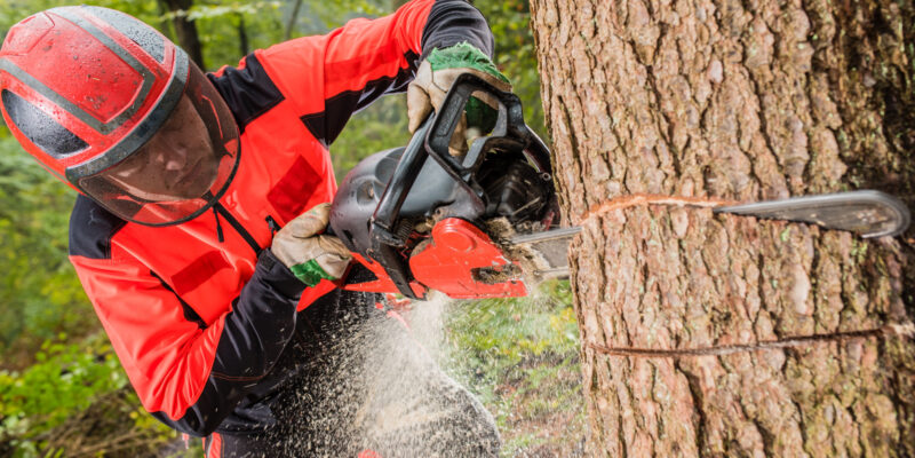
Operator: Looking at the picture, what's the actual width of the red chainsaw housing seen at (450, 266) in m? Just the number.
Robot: 0.113
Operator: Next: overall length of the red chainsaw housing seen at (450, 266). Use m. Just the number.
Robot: 0.236
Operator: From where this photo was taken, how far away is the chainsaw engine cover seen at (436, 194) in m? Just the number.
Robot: 0.830
